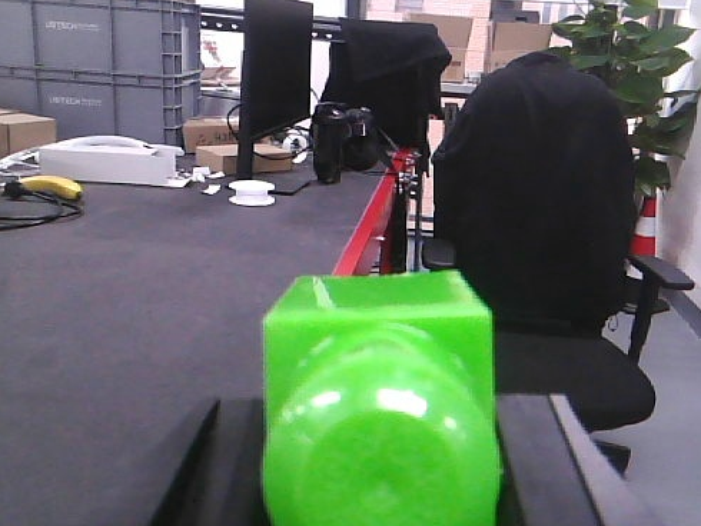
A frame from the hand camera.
- Report the depth value at the conveyor near x=102, y=303.
[1] 96.6 centimetres
[2] 207.1 centimetres
- [1]
- I'm trying to figure out if the point at x=5, y=469 or the green studded block near x=376, y=360 is closer to the camera. Which?
[1] the point at x=5, y=469
[2] the green studded block near x=376, y=360
- [2]
- Quick one: depth of the point at x=459, y=376?
[1] 4.8 centimetres
[2] 16.9 centimetres
[3] 9.0 centimetres
- [3]
- What's the distance to the point at x=5, y=509 from the camera position?
[1] 55.5 centimetres
[2] 31.9 centimetres
- [1]
- Camera-to-point at x=623, y=508 range?
[1] 8.3 centimetres
[2] 17.7 centimetres
[3] 3.9 centimetres
- [1]
- If I'm looking through this camera, how far away is the point at x=344, y=257?
[1] 191.6 centimetres
[2] 118.9 centimetres
- [2]
